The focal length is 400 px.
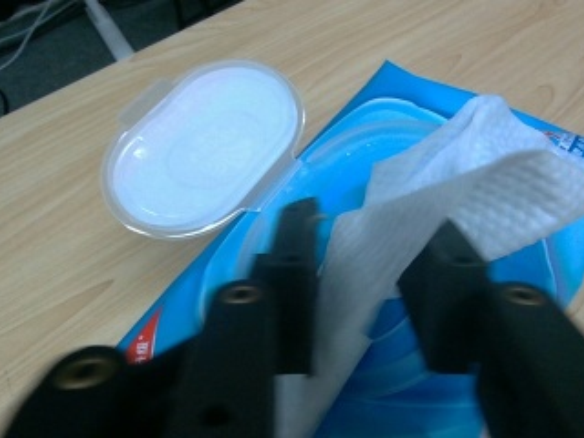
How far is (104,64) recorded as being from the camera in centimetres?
147.1

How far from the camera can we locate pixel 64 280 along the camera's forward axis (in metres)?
0.234

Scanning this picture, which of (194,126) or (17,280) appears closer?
(194,126)

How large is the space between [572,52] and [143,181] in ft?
0.963

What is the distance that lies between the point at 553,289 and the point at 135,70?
1.100 feet

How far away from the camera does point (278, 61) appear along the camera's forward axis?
31.1 cm

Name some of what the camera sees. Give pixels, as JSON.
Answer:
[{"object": "white wipe", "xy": [486, 174]}]

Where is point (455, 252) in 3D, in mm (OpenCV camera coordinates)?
(32, 7, 75)

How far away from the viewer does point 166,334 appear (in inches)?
5.10

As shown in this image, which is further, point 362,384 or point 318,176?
point 318,176

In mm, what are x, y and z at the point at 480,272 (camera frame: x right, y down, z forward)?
(35, 10, 70)

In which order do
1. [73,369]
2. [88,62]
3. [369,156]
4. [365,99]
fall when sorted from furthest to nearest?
[88,62]
[365,99]
[369,156]
[73,369]

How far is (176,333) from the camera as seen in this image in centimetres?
12.8

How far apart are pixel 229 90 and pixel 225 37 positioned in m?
0.181

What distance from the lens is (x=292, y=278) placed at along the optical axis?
7.8 cm

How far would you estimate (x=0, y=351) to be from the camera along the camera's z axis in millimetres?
216

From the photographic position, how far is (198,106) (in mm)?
188

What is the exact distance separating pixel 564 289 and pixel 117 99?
320 millimetres
